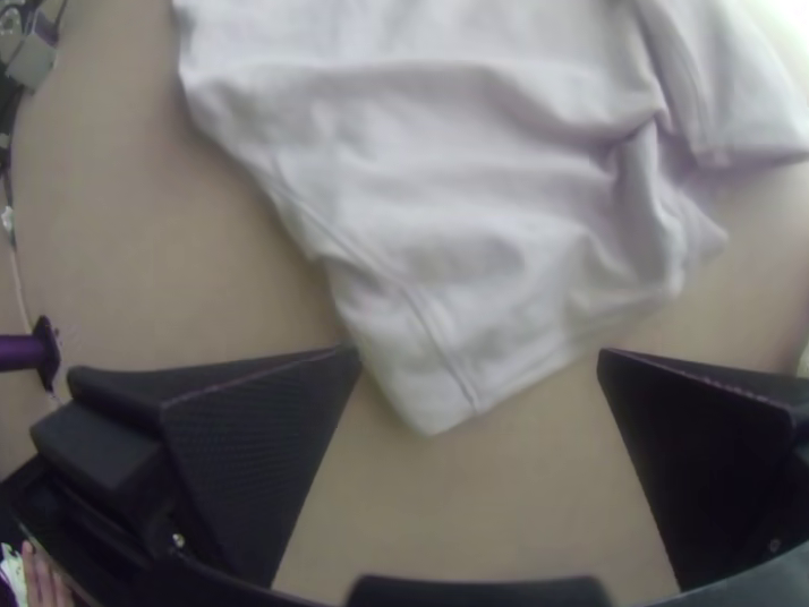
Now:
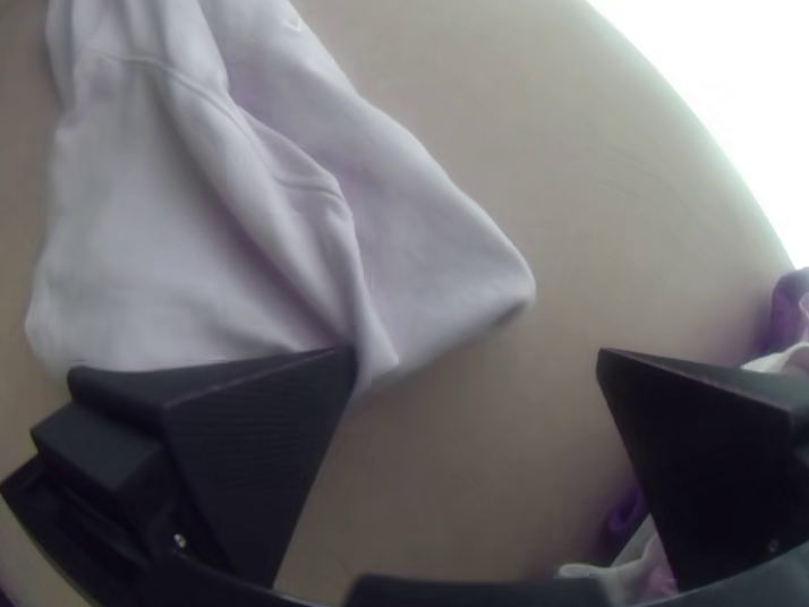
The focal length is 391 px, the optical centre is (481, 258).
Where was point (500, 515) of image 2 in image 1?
[776, 284]
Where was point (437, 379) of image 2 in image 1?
[746, 180]
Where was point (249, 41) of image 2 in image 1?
out of view
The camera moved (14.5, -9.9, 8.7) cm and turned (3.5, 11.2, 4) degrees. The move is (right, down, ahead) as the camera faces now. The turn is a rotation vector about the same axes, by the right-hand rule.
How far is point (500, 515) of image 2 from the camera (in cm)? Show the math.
In image 1: (776, 284)
Lens distortion: too large to triangulate
Estimated depth ≈ 15.0 cm
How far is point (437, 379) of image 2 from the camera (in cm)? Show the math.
In image 1: (746, 180)
Lens distortion: too large to triangulate
Estimated depth ≈ 15.6 cm
